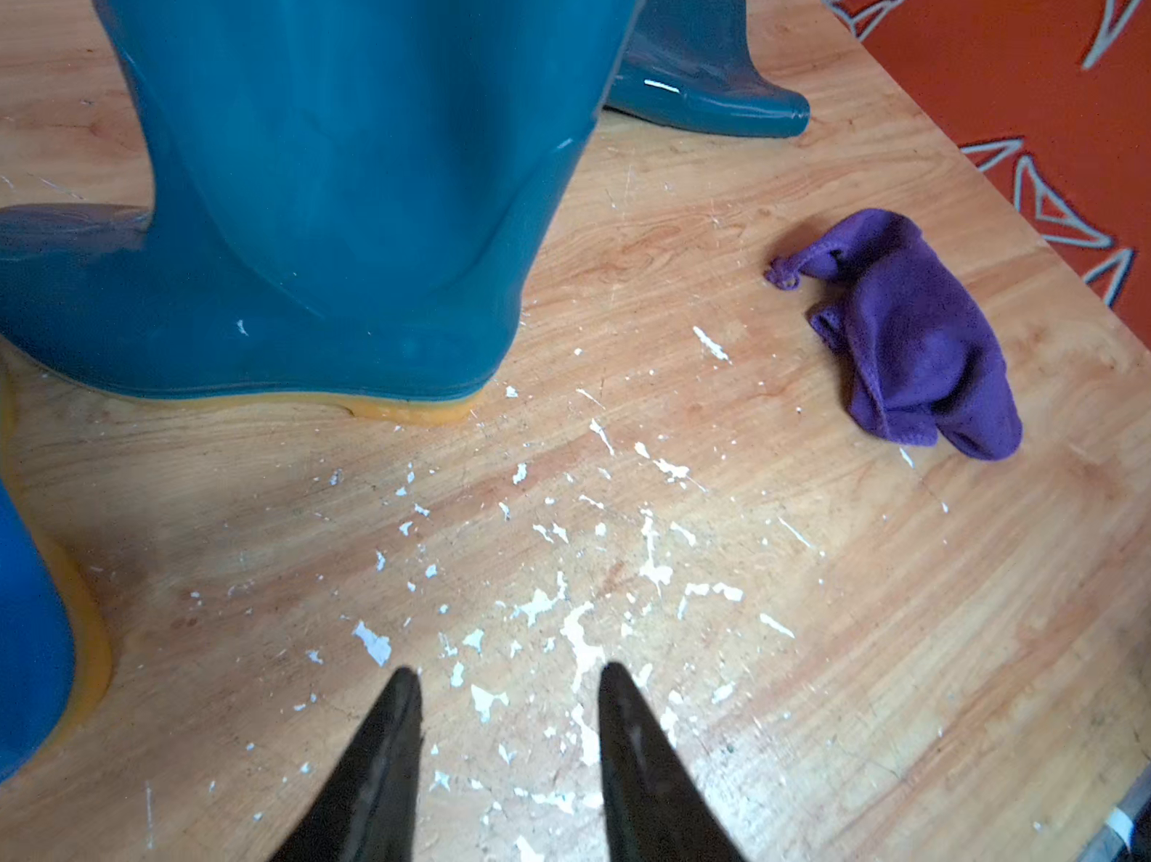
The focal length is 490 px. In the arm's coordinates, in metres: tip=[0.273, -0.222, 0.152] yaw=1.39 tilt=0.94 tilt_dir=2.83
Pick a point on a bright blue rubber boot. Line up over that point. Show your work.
Bright blue rubber boot: at (691, 83)
Where the gripper would land: (447, 677)
Offset right in the picture ≈ 0.162 m
Offset up in the picture ≈ 0.373 m
Picture right, in the arm's axes = (cos(yaw), sin(yaw)) = (cos(1.39), sin(1.39)) = (0.180, 0.984)
Picture up, in the arm's axes = (-sin(yaw), cos(yaw)) = (-0.984, 0.180)
Move = offset right × picture right + offset up × picture up = 0.162 × (0.180, 0.984) + 0.373 × (-0.984, 0.180) = (-0.338, 0.227) m
Target = tip + move = (0.273, -0.222) + (-0.338, 0.227) = (-0.065, 0.005) m
Length of the move = √((-0.338)² + 0.227²) = 0.407 m
Lined up already (within 0.02 m)? 0.407 ≥ 0.02, so no
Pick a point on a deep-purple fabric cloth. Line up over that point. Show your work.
Deep-purple fabric cloth: at (909, 325)
Where the gripper would land: (447, 677)
Offset right in the picture ≈ 0.272 m
Offset up in the picture ≈ 0.181 m
Picture right, in the arm's axes = (cos(yaw), sin(yaw)) = (cos(1.39), sin(1.39)) = (0.180, 0.984)
Picture up, in the arm's axes = (-sin(yaw), cos(yaw)) = (-0.984, 0.180)
Move = offset right × picture right + offset up × picture up = 0.272 × (0.180, 0.984) + 0.181 × (-0.984, 0.180) = (-0.129, 0.300) m
Target = tip + move = (0.273, -0.222) + (-0.129, 0.300) = (0.144, 0.078) m
Length of the move = √((-0.129)² + 0.300²) = 0.327 m
Lined up already (within 0.02 m)? 0.327 ≥ 0.02, so no
